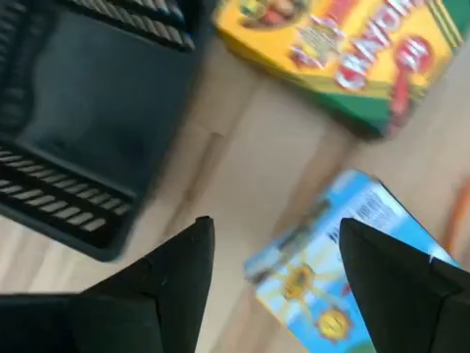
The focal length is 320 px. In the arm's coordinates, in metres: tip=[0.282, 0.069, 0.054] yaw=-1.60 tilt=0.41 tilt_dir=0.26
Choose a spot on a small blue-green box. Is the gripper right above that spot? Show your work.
Small blue-green box: pixel (327, 279)
Going straight down, the gripper lands at: (284, 220)
Error right in the picture ≈ 0.019 m
Error up in the picture ≈ -0.022 m
Picture right, in the arm's axes = (cos(yaw), sin(yaw)) = (cos(-1.60), sin(-1.60)) = (-0.029, -1.000)
Picture up, in the arm's axes = (-sin(yaw), cos(yaw)) = (1.000, -0.029)
Move = error right × picture right + error up × picture up = 0.019 × (-0.029, -1.000) + (-0.022) × (1.000, -0.029) = (-0.023, -0.018) m
New position = tip + move = (0.282, 0.069) + (-0.023, -0.018) = (0.259, 0.051) m
Distance to move = √((-0.023)² + (-0.018)²) = 0.029 m
Lined up (within 0.02 m)? 0.029 ≥ 0.02, so no
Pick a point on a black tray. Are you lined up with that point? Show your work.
Black tray: pixel (51, 108)
Going straight down, the gripper lands at: (284, 220)
Error right in the picture ≈ -0.130 m
Error up in the picture ≈ 0.062 m
Picture right, in the arm's axes = (cos(yaw), sin(yaw)) = (cos(-1.60), sin(-1.60)) = (-0.029, -1.000)
Picture up, in the arm's axes = (-sin(yaw), cos(yaw)) = (1.000, -0.029)
Move = error right × picture right + error up × picture up = -0.130 × (-0.029, -1.000) + 0.062 × (1.000, -0.029) = (0.066, 0.128) m
New position = tip + move = (0.282, 0.069) + (0.066, 0.128) = (0.348, 0.197) m
Distance to move = √(0.066² + 0.128²) = 0.144 m
Lined up (within 0.02 m)? 0.144 ≥ 0.02, so no
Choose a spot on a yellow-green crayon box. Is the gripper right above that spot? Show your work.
Yellow-green crayon box: pixel (355, 49)
Going straight down, the gripper lands at: (284, 220)
Error right in the picture ≈ 0.033 m
Error up in the picture ≈ 0.077 m
Picture right, in the arm's axes = (cos(yaw), sin(yaw)) = (cos(-1.60), sin(-1.60)) = (-0.029, -1.000)
Picture up, in the arm's axes = (-sin(yaw), cos(yaw)) = (1.000, -0.029)
Move = error right × picture right + error up × picture up = 0.033 × (-0.029, -1.000) + 0.077 × (1.000, -0.029) = (0.076, -0.035) m
New position = tip + move = (0.282, 0.069) + (0.076, -0.035) = (0.358, 0.034) m
Distance to move = √(0.076² + (-0.035)²) = 0.084 m
Lined up (within 0.02 m)? 0.084 ≥ 0.02, so no
